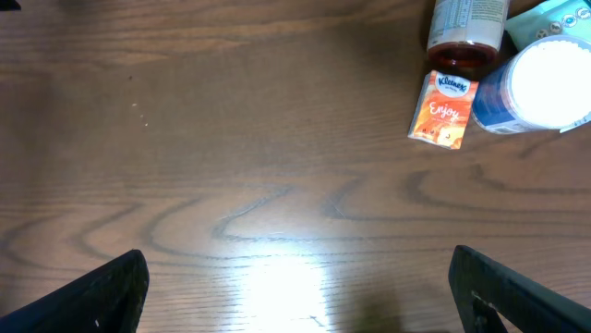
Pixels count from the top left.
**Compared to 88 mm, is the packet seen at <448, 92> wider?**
No

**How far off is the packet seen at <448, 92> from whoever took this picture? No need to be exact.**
About 31 cm from the camera.

